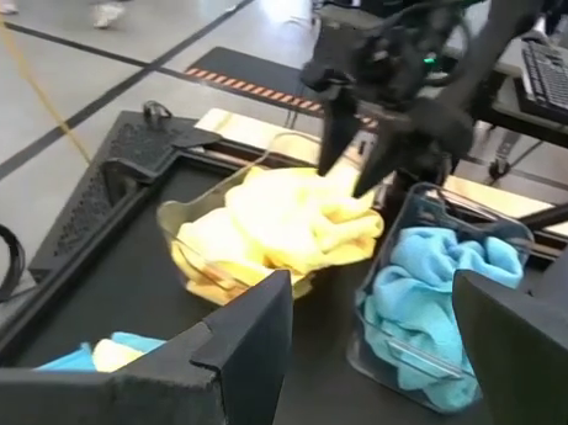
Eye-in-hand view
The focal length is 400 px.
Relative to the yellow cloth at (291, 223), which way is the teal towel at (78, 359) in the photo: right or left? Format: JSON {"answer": "left"}
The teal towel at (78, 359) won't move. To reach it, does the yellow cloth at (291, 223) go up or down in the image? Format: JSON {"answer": "down"}
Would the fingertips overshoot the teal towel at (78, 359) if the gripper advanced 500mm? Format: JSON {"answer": true}
